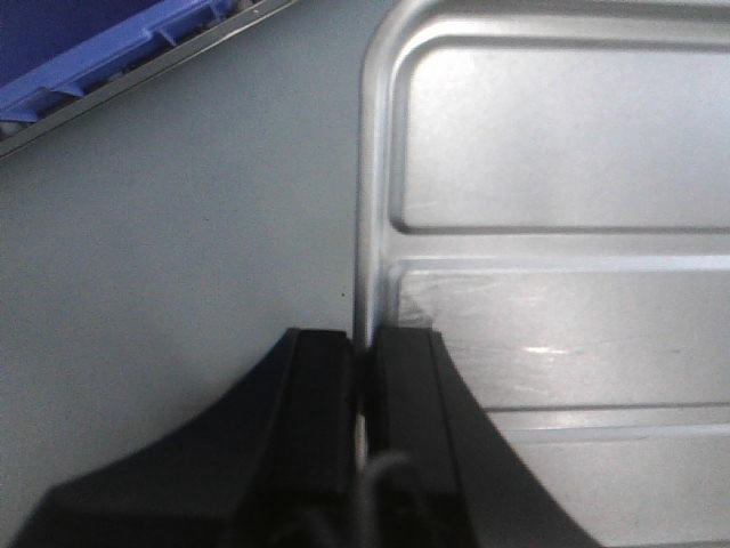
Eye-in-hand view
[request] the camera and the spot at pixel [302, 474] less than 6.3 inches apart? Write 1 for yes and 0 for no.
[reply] 1
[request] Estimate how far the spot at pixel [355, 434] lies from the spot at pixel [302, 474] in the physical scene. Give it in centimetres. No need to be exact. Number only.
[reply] 2
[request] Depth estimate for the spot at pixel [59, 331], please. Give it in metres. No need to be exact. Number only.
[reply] 1.03
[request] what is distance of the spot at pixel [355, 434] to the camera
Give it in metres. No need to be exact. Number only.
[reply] 0.09
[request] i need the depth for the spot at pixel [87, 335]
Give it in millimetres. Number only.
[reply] 1029
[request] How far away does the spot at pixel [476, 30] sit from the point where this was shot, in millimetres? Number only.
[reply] 103
